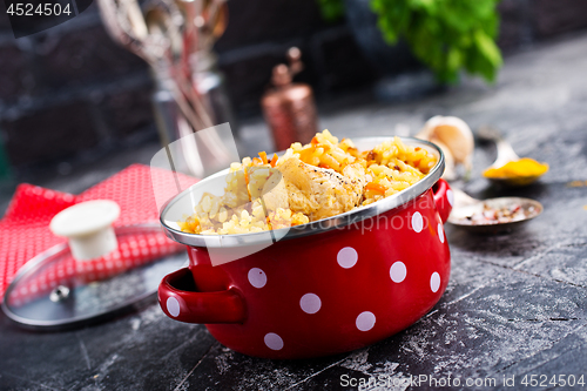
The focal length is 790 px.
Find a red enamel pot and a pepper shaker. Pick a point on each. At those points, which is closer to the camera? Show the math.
Red enamel pot: pixel (316, 274), depth ≈ 40.6 cm
Pepper shaker: pixel (290, 105), depth ≈ 84.3 cm
Depths: 40.6 < 84.3
Closer to the camera: red enamel pot
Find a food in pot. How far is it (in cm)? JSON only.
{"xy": [308, 184], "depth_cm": 41.6}
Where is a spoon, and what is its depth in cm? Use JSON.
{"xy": [492, 213], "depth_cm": 54.2}
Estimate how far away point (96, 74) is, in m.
1.157
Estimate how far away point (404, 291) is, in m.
0.421
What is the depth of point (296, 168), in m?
0.421
